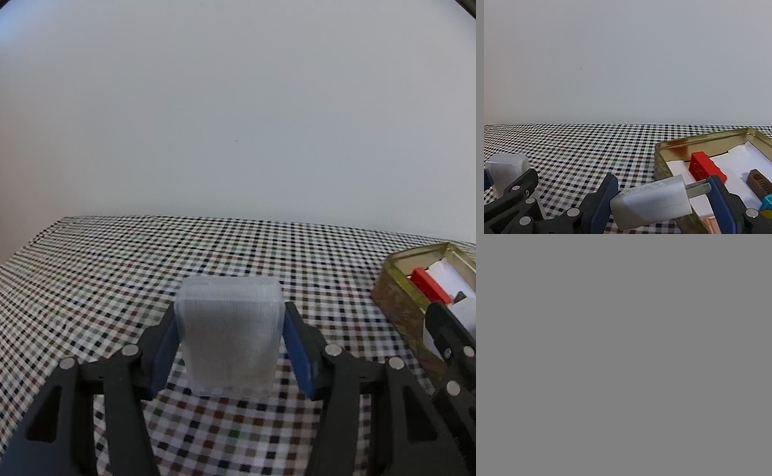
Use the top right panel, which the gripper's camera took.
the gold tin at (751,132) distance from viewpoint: 252 millimeters.
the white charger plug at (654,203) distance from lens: 94 millimeters.
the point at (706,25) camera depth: 314 millimeters.
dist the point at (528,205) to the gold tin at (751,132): 323 millimeters.
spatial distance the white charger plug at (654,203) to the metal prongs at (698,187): 32 millimeters.
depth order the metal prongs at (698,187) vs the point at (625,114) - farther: The point at (625,114).
